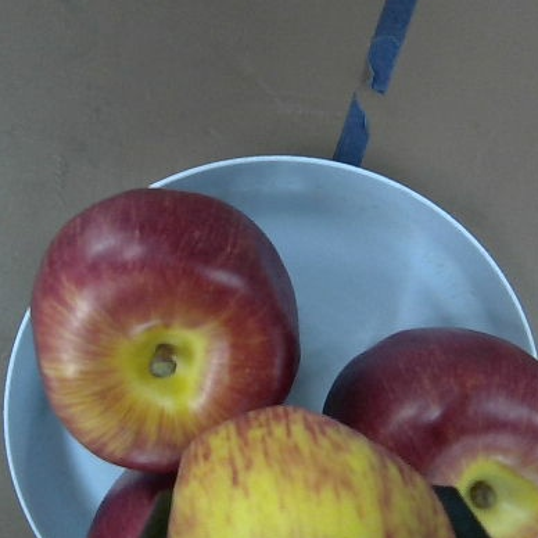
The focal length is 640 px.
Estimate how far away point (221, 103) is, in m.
0.22
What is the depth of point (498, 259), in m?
0.23
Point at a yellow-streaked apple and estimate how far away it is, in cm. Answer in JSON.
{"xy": [311, 524], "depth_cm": 10.5}
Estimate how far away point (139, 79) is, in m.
0.21
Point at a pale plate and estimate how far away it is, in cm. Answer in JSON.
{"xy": [423, 253], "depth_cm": 21.4}
